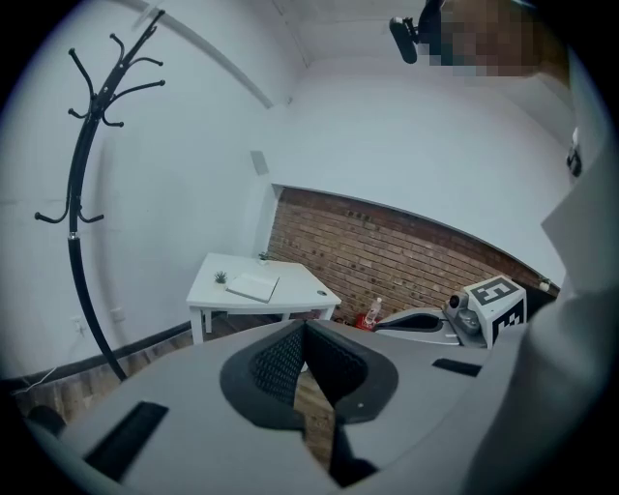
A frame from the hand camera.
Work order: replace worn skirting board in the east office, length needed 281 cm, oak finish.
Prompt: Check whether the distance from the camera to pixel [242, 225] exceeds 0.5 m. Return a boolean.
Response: true

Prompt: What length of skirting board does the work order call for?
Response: 281 cm

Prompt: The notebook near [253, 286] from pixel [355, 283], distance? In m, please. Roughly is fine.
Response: 0.84 m

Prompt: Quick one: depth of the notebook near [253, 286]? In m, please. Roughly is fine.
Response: 0.73 m

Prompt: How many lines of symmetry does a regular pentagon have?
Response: A regular pentagon has five lines of symmetry.

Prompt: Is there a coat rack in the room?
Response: Yes

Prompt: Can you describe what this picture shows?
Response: A wide-angle view past a grey gripper with dark jaws shows a room with a black coat stand, a white table, a strip of brick wall and a white box with black-and-white markers.

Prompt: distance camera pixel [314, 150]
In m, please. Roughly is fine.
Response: 1.11 m

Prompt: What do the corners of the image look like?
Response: Dark, from the round lens edge

